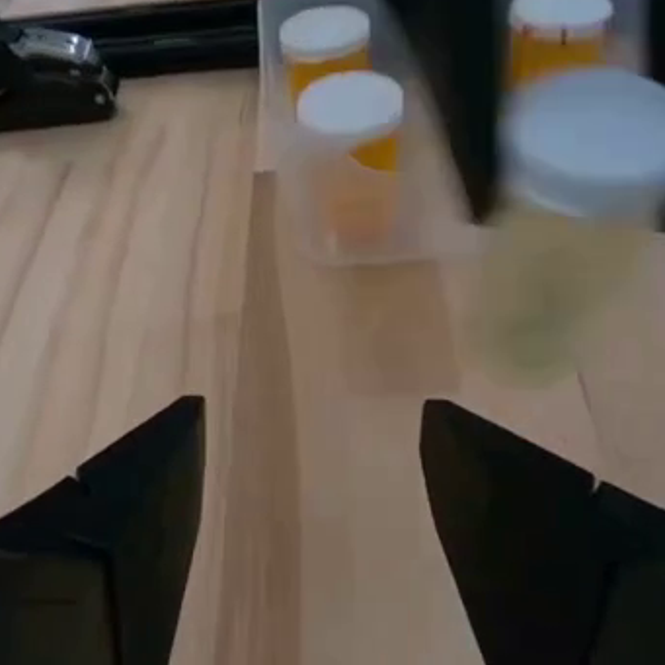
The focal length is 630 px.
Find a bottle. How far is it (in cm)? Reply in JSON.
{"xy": [603, 135], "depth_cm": 8.8}
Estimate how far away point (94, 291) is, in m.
0.309
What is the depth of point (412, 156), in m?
0.331
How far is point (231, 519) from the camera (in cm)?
22.8
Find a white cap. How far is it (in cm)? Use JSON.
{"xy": [326, 32], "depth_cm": 30.4}
